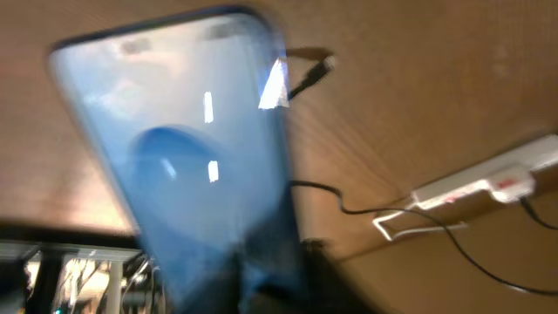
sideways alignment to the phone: left: 2.8 cm
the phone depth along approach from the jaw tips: 0.8 cm
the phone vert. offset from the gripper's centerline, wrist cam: up: 5.7 cm
